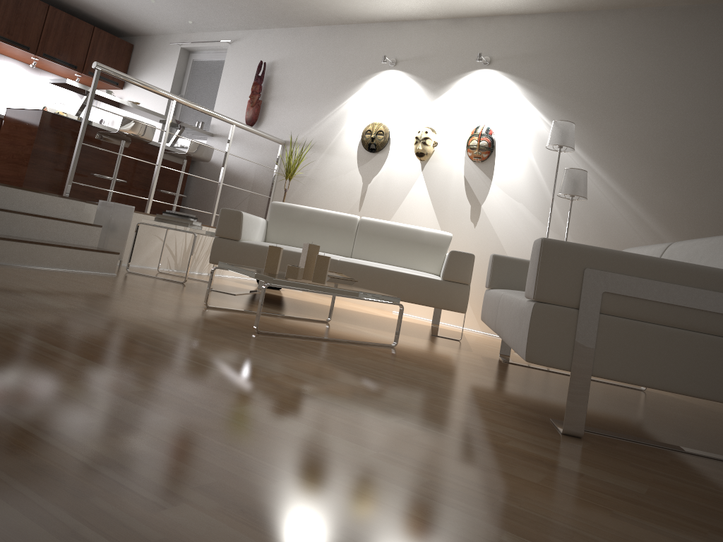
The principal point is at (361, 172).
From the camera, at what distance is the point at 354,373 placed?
2.21 metres

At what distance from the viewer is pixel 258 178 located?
671 centimetres

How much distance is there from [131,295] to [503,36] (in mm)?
3886

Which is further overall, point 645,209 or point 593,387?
point 645,209

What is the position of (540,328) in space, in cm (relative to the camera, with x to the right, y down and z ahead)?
(55, 48, 191)

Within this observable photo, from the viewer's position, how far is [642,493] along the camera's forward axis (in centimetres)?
140

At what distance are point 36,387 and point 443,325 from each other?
408 cm

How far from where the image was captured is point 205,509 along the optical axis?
2.97 feet

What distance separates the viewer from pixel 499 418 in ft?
6.28

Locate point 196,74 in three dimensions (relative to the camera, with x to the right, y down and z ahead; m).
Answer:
(-2.08, -1.23, 7.81)

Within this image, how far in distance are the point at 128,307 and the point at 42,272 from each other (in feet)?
3.34

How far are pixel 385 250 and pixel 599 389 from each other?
2.01 meters

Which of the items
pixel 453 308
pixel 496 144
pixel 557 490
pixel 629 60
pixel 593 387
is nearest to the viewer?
pixel 557 490

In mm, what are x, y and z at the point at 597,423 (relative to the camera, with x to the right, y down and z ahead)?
(815, 869, 2135)

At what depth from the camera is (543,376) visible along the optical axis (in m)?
3.11

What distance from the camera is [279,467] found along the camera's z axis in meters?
1.13

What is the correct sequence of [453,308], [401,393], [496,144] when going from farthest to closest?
[496,144] → [453,308] → [401,393]

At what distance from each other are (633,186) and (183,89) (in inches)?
216

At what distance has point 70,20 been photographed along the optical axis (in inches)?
299

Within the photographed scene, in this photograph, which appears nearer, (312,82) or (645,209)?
(645,209)

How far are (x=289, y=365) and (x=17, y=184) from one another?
4564 mm

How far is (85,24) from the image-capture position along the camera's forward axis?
7.76 m

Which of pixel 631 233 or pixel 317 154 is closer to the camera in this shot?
pixel 631 233
